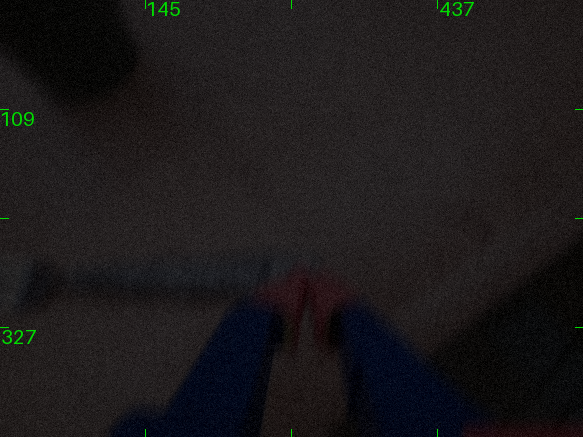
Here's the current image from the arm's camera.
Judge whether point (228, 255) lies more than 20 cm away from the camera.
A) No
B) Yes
B)
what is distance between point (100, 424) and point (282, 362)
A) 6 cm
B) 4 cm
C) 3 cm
A)
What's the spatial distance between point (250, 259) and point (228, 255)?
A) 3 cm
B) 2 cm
B)
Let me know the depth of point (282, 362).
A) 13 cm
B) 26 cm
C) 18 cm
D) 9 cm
B)
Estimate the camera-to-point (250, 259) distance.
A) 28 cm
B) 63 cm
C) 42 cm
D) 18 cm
A)
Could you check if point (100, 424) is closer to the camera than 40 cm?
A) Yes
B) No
A)
